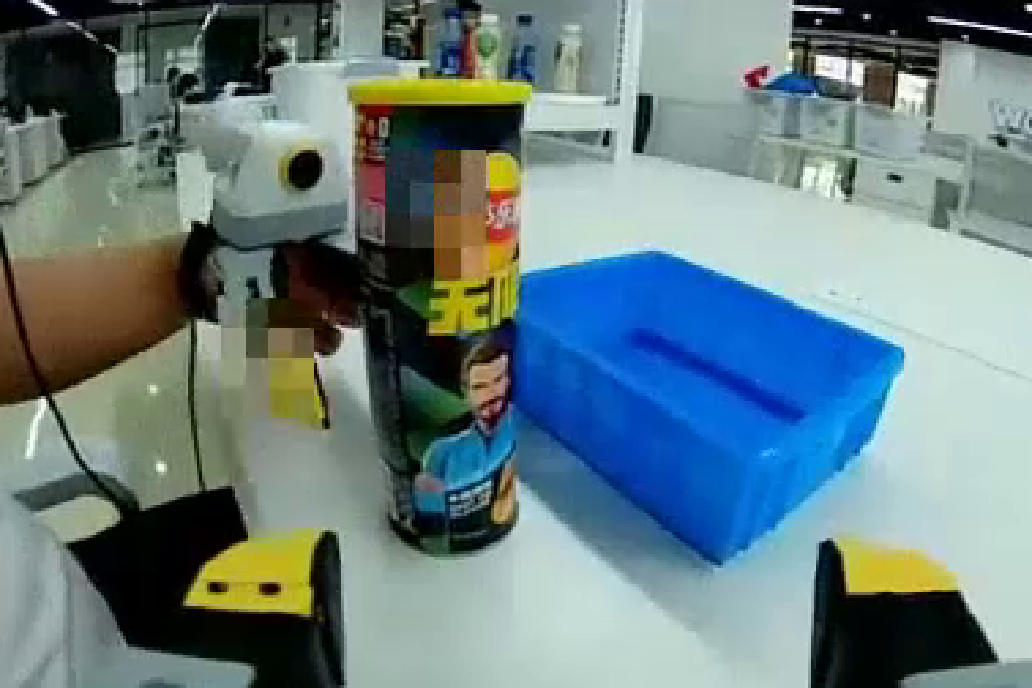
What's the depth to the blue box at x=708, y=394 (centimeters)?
39.6 cm
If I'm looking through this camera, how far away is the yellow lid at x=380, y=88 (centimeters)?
17.1 cm
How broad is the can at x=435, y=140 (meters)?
0.057 m
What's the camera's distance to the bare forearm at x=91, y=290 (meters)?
0.261 m
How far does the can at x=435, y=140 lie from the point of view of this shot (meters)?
0.175 m
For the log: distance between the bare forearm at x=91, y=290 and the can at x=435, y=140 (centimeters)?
28.0 cm
